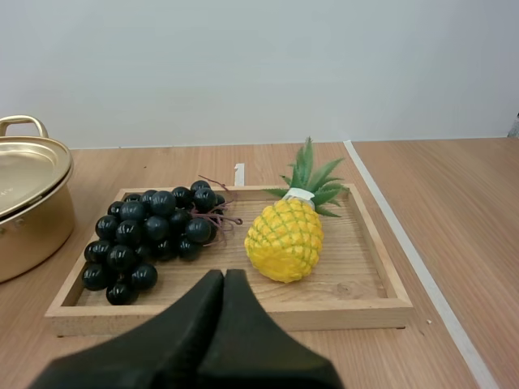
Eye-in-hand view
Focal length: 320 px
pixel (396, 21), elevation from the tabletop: 16.6cm.
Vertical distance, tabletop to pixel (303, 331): 0.0cm.
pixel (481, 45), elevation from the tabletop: 13.5cm.
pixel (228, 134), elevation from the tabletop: 1.8cm.
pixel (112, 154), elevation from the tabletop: 0.0cm.
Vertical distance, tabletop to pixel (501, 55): 12.2cm.
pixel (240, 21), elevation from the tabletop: 16.9cm.
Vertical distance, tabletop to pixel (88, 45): 14.7cm.
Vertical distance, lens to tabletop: 21.5cm.
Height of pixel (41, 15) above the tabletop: 18.0cm.
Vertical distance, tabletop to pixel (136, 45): 14.5cm.
